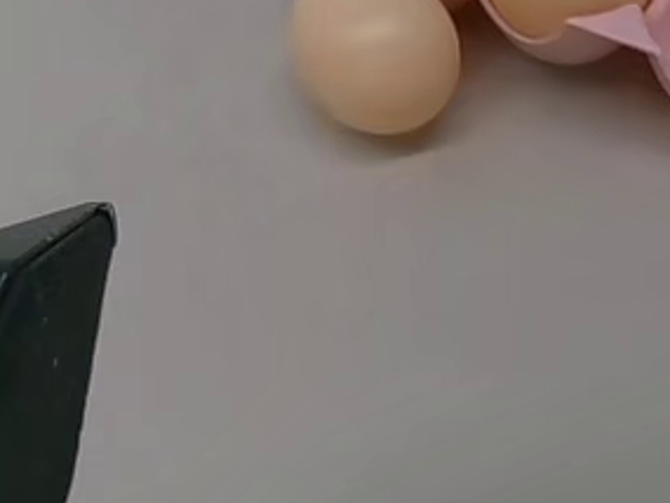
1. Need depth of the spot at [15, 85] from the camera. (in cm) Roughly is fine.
26cm
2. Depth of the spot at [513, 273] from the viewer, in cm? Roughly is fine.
19cm
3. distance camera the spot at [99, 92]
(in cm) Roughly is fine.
25cm
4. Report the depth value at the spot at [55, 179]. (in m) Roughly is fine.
0.23m
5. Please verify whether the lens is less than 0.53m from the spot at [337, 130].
Yes
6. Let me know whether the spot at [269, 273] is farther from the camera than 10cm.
Yes
